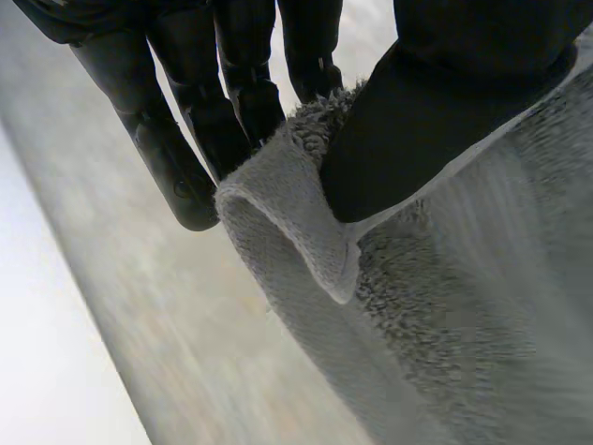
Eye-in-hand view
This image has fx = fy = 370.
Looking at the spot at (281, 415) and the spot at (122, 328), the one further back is the spot at (122, 328).
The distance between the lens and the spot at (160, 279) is fifty-nine centimetres.
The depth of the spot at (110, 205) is sixty-five centimetres.
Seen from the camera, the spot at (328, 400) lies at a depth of forty-nine centimetres.
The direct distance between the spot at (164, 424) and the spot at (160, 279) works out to twenty-two centimetres.
